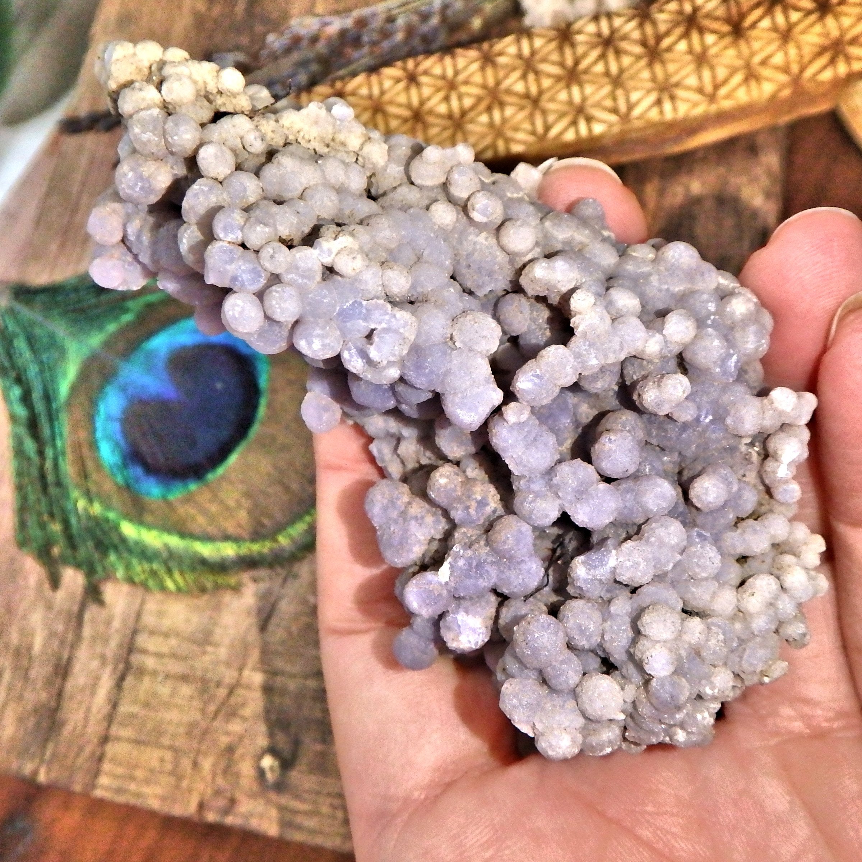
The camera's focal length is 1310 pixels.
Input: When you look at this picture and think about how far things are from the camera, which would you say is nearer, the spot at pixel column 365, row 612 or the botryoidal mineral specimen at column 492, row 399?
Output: The botryoidal mineral specimen at column 492, row 399
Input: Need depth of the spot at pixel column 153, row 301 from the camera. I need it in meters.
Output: Approximately 0.224 m
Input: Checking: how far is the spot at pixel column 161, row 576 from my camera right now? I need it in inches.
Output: Approximately 8.5 in
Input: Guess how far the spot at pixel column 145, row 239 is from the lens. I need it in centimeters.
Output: Approximately 16.1 cm
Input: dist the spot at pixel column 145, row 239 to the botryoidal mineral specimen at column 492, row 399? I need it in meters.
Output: Approximately 0.048 m
